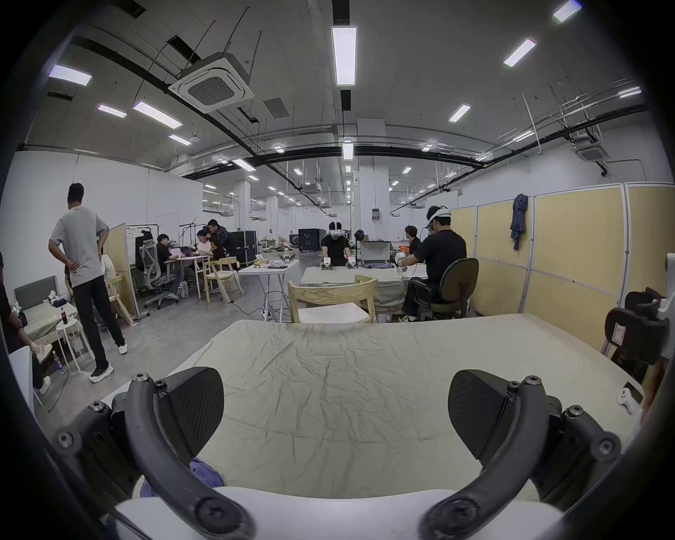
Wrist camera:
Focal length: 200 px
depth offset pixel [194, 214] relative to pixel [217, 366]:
4.4 metres
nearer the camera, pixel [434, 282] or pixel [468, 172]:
Pixel [434, 282]
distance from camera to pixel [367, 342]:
0.9 metres
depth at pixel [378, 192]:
6.3 metres
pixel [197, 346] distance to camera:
1.6 metres
